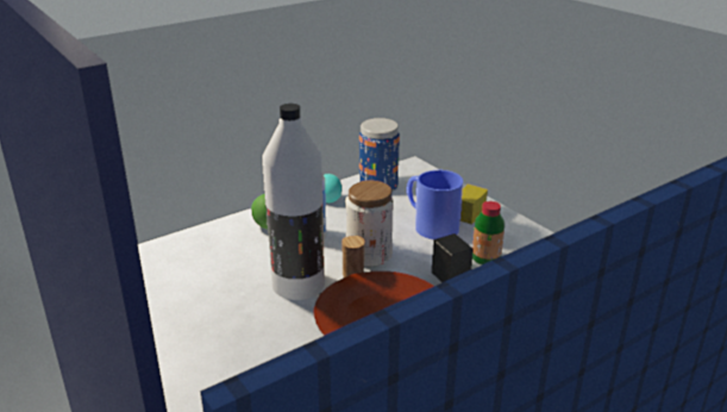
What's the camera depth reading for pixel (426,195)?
Roughly 123.1 cm.
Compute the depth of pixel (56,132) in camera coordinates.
Roughly 60.9 cm.
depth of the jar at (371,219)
Roughly 113.8 cm.
